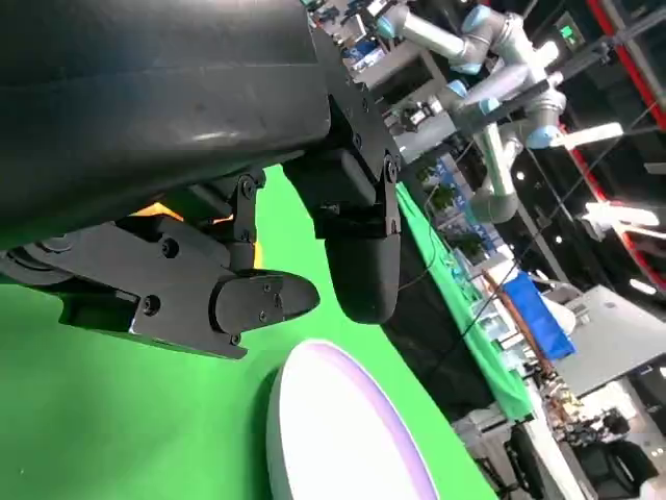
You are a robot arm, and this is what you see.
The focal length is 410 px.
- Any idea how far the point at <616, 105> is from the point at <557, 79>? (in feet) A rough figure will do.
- ~17 ft
